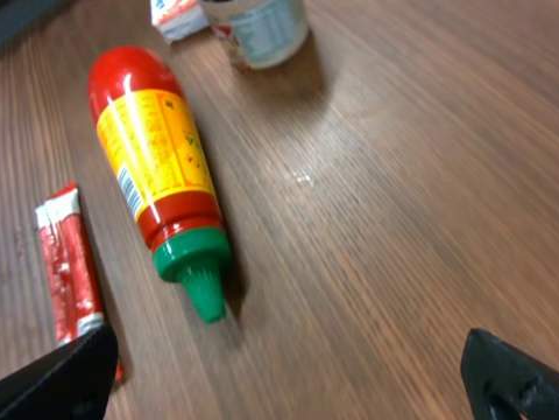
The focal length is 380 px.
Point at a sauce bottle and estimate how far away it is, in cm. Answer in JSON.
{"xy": [147, 133], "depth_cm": 20.8}
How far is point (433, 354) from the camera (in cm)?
17.0
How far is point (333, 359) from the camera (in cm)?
18.1
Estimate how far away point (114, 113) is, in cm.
21.5
